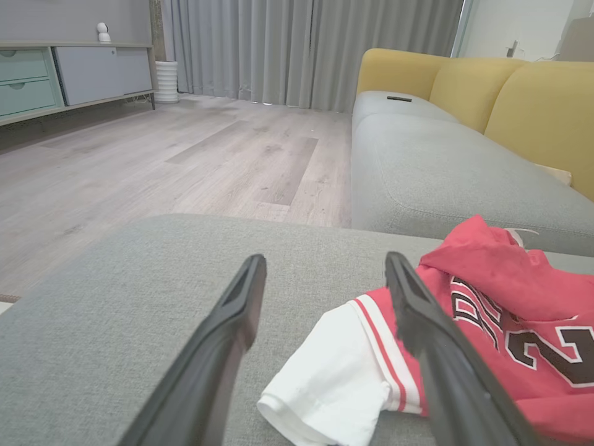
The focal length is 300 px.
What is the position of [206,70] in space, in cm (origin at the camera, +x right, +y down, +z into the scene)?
(-101.8, -172.1, 356.9)

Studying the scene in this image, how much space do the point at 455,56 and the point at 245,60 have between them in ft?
7.23

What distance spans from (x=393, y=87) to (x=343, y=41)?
1.05 meters

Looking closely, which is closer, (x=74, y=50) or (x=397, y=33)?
(x=74, y=50)

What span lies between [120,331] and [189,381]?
0.732ft

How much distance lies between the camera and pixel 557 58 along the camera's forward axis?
54.94 inches

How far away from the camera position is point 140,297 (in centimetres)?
28.0

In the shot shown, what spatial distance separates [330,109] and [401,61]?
1.19 m

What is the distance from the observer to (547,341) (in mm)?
206

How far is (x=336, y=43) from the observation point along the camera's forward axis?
10.641 feet

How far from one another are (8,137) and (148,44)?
4.158ft

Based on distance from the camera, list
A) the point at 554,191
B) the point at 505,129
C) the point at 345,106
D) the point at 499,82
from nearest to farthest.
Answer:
the point at 554,191
the point at 505,129
the point at 499,82
the point at 345,106

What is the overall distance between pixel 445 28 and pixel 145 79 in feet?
9.52

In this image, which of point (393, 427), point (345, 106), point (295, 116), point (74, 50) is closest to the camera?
point (393, 427)

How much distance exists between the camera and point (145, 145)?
1.86 metres

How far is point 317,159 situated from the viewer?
187.3cm

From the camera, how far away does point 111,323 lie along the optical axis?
0.832ft

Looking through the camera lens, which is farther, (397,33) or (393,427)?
(397,33)

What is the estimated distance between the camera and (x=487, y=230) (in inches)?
11.30

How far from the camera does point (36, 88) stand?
1.69 m

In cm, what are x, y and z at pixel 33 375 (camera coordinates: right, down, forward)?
(-18.4, 10.6, 21.3)

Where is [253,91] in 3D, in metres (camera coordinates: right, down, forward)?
(-0.485, -1.508, 3.580)

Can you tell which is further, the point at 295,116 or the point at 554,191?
the point at 295,116
